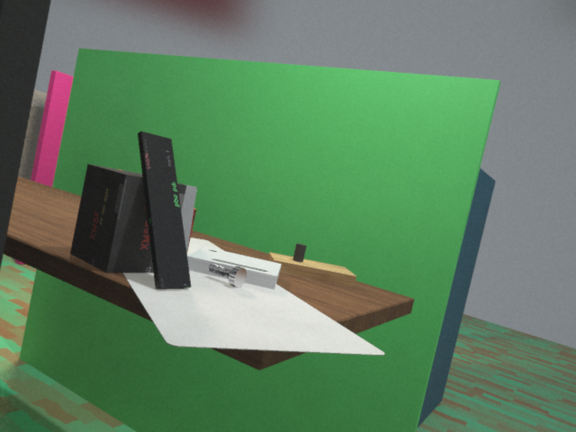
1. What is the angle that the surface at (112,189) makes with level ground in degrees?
90
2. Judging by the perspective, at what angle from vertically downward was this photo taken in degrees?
87
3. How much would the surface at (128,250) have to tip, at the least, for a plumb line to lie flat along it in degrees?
0
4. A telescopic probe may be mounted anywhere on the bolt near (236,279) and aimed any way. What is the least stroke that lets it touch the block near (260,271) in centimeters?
1.1
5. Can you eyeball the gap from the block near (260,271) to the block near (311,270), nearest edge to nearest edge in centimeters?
3.2
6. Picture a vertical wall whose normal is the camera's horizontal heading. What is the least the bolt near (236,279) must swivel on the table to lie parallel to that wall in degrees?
31
